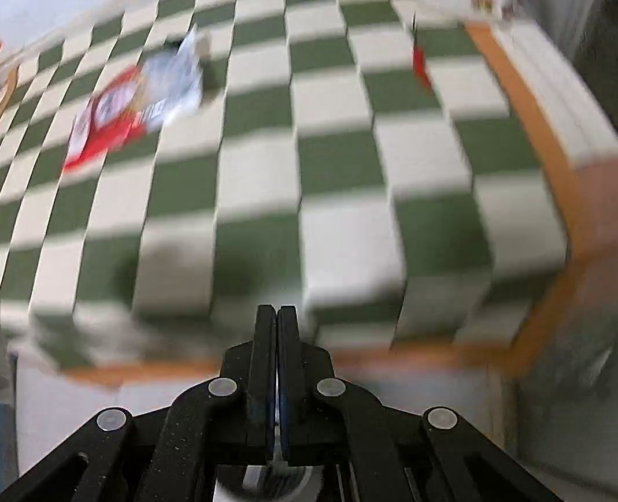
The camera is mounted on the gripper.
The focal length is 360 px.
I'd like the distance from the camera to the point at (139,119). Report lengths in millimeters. 377 mm
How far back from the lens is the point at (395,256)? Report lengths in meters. 0.277 m
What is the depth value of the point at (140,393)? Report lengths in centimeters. 105.0 cm
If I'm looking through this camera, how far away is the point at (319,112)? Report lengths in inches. 13.5 in
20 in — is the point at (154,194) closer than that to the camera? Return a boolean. True
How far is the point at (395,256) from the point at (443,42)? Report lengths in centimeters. 29.0 cm
